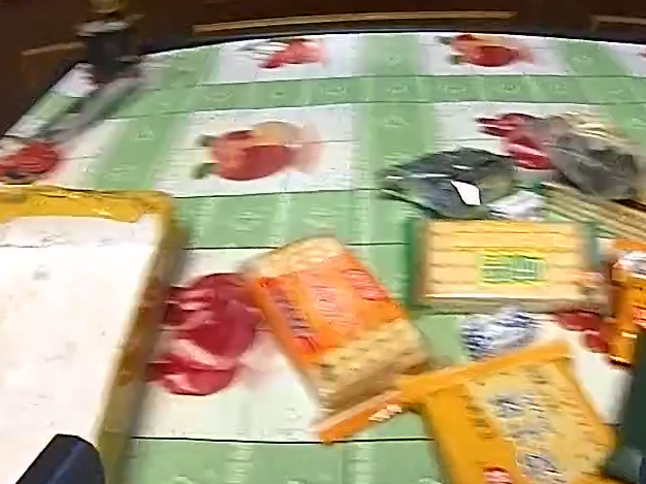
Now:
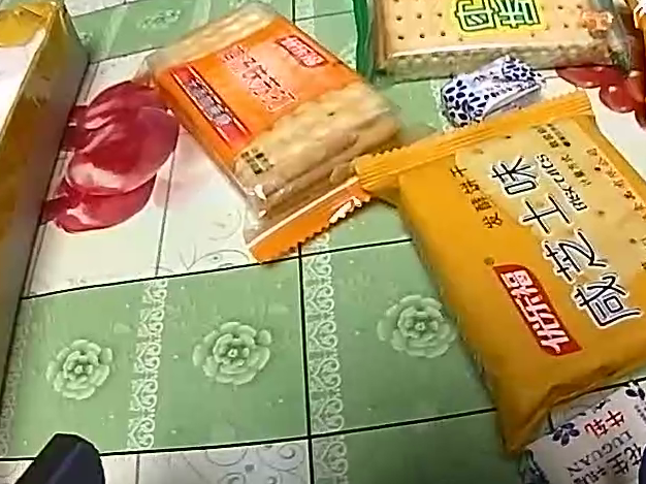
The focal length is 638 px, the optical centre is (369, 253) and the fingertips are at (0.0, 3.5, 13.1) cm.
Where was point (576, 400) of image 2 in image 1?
out of view
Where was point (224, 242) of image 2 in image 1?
[294, 423]
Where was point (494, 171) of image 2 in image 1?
[491, 399]
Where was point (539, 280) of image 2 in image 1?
[511, 478]
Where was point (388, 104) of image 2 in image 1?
[423, 338]
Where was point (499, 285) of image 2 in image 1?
[484, 479]
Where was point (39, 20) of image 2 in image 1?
[150, 206]
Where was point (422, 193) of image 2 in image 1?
[440, 409]
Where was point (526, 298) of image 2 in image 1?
out of view
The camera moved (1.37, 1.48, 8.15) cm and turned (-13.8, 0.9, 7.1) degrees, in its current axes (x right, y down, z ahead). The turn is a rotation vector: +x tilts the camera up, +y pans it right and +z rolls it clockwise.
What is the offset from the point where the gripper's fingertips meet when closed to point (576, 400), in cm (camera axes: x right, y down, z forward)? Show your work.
Match in image 1: out of view, so can't triangulate
Depth: about 13.9 cm
Right of the camera: about 4.8 cm
Down from the camera: about 3.4 cm
From the fingertips = (right, down, depth) - fingertips = (4.8, 3.4, 13.9) - (0.0, 3.5, 13.1) = (4.8, -0.1, 0.8) cm
Between the fingers? maybe
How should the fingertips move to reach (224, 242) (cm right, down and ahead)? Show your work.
Match in image 1: (294, 423)
Lens distortion: small
With the camera's turn undone = (294, 423) rotated by (13.8, -0.9, -7.1) degrees = (298, 274)
Shift in x = 298 - 224 = 74 px
Pixels from centre = 298 - 369 = -71 px
Depth = (focal length * move right - pixels from centre * move ahead) / shift = (638 * 1.37 - (-71) * 8.15) / 74 = (874.06 - (-578.65)) / 74 = 1452.71 / 74 = 19.6 cm
Right of the camera = (x - centre x) * depth / focal length = (224 - 369) * 19.6 / 638 = -4.5 cm
Down from the camera = (y - centre y) * depth / focal length = (242 - 253) * 19.6 / 638 = -0.3 cm
From the fingertips = (right, down, depth) - fingertips = (-4.5, -0.3, 19.6) - (0.0, 3.5, 13.1) = (-4.5, -3.8, 6.5) cm
Between the fingers? no
